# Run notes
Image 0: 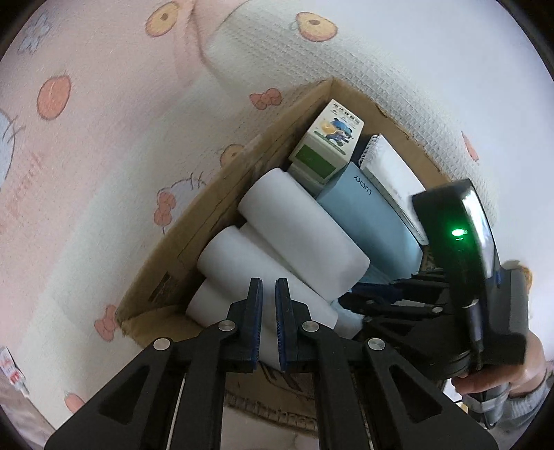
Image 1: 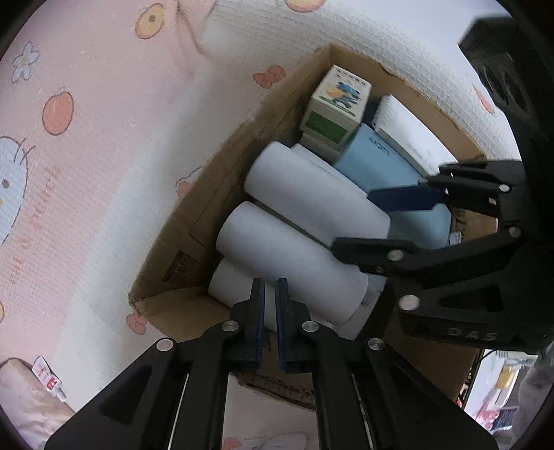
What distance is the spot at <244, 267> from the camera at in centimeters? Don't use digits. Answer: Sixteen centimetres.
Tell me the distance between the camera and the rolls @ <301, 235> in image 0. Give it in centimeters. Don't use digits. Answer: Fourteen centimetres.
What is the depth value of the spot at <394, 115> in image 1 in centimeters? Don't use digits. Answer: Seventeen centimetres.
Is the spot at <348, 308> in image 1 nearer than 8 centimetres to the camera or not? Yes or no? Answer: No.
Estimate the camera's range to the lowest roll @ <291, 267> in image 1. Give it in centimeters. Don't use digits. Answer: Fifteen centimetres.
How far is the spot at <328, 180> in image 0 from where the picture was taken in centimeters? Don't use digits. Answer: Twenty centimetres.
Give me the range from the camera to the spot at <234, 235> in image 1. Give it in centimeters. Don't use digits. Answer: Fifteen centimetres.
